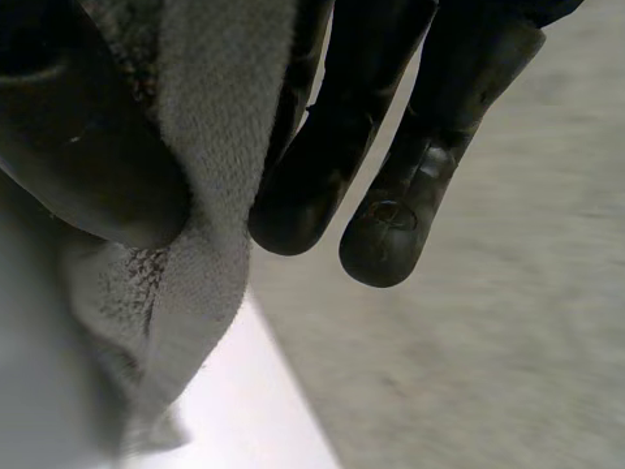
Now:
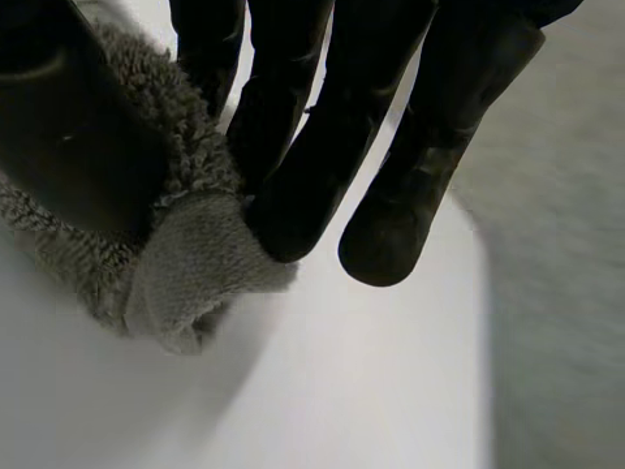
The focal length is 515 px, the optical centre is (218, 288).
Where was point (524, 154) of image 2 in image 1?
out of view
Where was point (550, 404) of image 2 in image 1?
out of view
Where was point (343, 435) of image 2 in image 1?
out of view
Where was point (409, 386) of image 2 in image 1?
out of view
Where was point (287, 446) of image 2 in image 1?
out of view
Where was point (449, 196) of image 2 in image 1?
out of view
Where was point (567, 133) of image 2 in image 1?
out of view
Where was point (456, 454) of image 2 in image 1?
out of view
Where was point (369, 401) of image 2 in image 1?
out of view
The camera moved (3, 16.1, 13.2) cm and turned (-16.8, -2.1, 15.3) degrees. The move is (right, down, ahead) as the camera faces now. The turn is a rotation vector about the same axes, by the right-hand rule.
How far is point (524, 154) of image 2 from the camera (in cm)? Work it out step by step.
Same point in image 1: out of view, so can't triangulate
Depth by eye ≈ 50.9 cm
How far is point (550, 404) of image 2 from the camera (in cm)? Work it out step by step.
Same point in image 1: out of view, so can't triangulate
Depth by eye ≈ 62.5 cm
